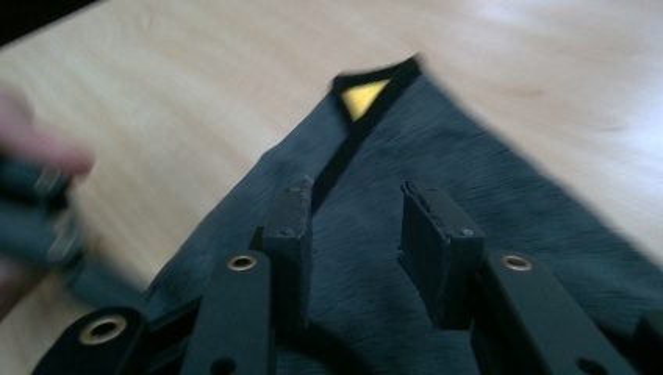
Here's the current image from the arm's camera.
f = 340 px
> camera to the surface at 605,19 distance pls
About 0.218 metres.
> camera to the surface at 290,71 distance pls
About 0.229 metres.
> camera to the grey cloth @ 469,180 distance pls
About 0.161 metres.
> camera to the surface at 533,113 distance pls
About 0.183 metres.
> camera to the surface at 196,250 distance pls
About 0.151 metres.
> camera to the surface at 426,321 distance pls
About 0.111 metres.
